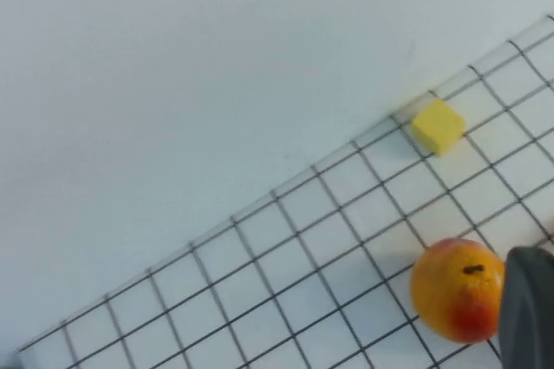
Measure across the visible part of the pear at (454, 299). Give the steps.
True span ~ 8.1 cm
Edge pixels: (449, 339), (462, 239)
Span in pixels = sqrt((462 - 449)**2 + (339 - 239)**2) = 101 px
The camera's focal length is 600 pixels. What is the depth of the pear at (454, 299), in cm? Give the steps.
Depth = focal length * true span / span in pixels = 600 * 8.1 / 101 = 48.1 cm
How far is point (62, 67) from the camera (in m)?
0.343
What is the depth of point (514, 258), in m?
0.110
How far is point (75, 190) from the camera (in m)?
0.451
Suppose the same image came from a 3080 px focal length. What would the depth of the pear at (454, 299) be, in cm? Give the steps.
Depth = focal length * true span / span in pixels = 3080 * 8.1 / 101 = 247.0 cm
